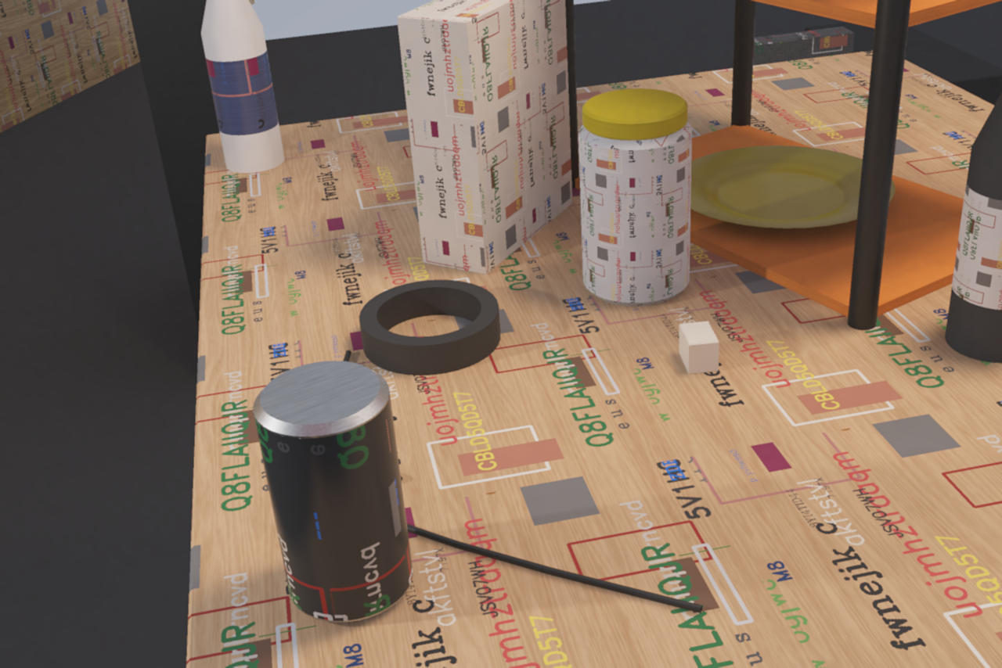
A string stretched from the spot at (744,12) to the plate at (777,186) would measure 20.7 cm.
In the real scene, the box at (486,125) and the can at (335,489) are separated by 42.1 cm, point to point.
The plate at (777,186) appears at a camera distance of 102.7 cm.
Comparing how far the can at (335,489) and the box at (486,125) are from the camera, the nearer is the can.
